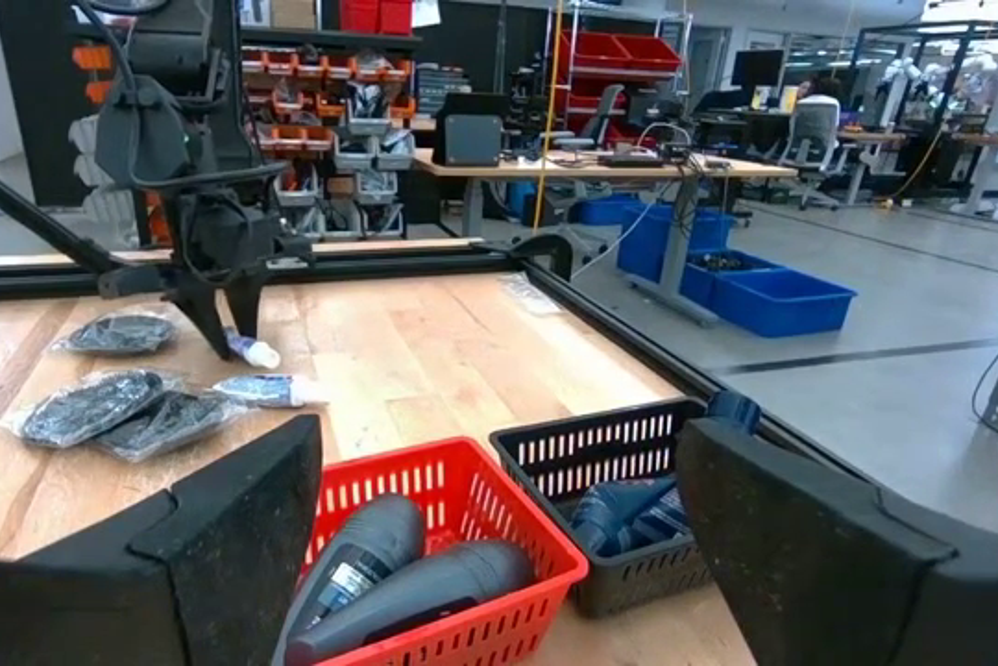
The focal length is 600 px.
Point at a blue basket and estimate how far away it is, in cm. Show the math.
Location: (777, 302)
Endpoints: (713, 287), (844, 319)
Apparent span = √((844 - 713)² + (319 - 287)²) = 135 px
True span ≈ 65.2 cm
Depth = focal length · true span / apparent span = 600 · 65.2 / 135 = 289.8 cm
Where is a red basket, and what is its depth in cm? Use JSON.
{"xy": [477, 507], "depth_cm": 31.8}
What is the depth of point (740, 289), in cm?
291.6
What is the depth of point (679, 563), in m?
0.29
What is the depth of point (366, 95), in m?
2.18
